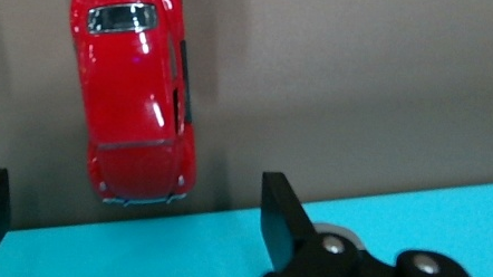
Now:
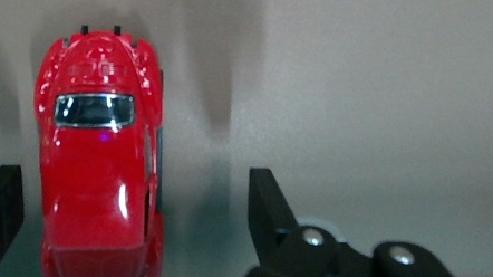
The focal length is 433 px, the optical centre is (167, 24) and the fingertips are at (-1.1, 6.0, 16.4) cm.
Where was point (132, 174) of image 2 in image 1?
[159, 71]
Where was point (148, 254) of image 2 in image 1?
[182, 157]
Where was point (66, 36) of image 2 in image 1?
out of view
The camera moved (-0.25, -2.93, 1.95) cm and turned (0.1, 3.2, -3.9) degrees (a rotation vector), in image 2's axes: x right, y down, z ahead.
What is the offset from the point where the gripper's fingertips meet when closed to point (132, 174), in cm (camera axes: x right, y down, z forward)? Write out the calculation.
Match in image 1: (159, 71)
Lens distortion: small
With the camera's turn undone = (159, 71) rotated by (-0.1, -3.2, 3.9) degrees = (132, 70)
Parallax in y = 70 - 174 = -104 px
Pixels from centre = 70 - 24 = 46 px
Depth = (focal length * move down - pixels from centre * move ahead) / parallax = (433 * (-2.93) - 46 * 1.95) / (-104) = (-1268.69 - 89.7) / (-104) = -1358.39 / (-104) = 13.1 cm
Right of the camera = (x - centre x) * depth / focal length = (132 - 167) * 13.1 / 433 = -1.1 cm
Down from the camera = (y - centre y) * depth / focal length = (174 - 24) * 13.1 / 433 = 4.5 cm
Offset = (right, down, depth) - fingertips = (-1.1, 4.5, 13.1) - (-1.1, 6.0, 16.4) = (0.0, -1.5, -3.3) cm
Would the fingertips close on that exact spot? maybe
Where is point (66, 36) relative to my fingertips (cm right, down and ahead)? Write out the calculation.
Match in image 1: out of view, so can't triangulate
Estimated depth ~ 15.5 cm
Right of the camera = (x - centre x) * depth / focal length = (66 - 167) * 15.5 / 433 = -3.6 cm
Down from the camera = (y - centre y) * depth / focal length = (36 - 24) * 15.5 / 433 = 0.4 cm
Offset = (right, down, depth) - fingertips = (-3.6, 0.4, 15.5) - (-1.1, 6.0, 16.4) = (-2.5, -5.6, -0.9) cm
Would the fingertips close on that exact spot? no
